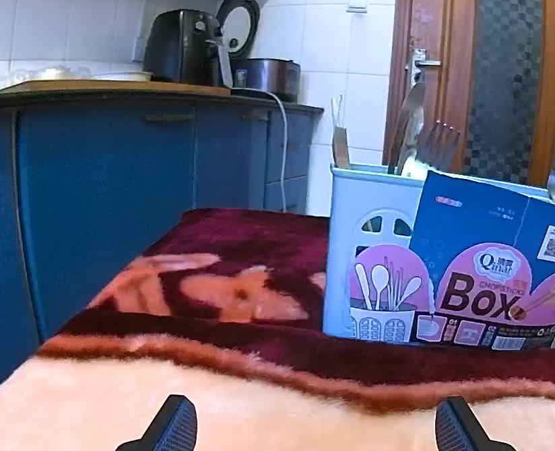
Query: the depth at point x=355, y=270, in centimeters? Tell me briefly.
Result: The distance from the camera to point x=355, y=270 is 25.6cm.
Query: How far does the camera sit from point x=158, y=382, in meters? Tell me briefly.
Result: The range from the camera to point x=158, y=382 is 0.210m.
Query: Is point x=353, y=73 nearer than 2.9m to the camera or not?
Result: Yep.
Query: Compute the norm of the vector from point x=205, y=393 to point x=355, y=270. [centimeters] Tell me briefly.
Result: Point x=205, y=393 and point x=355, y=270 are 11.8cm apart.
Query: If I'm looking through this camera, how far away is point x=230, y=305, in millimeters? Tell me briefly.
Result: Looking through the camera, point x=230, y=305 is about 325mm away.
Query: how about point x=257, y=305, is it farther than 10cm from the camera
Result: Yep.
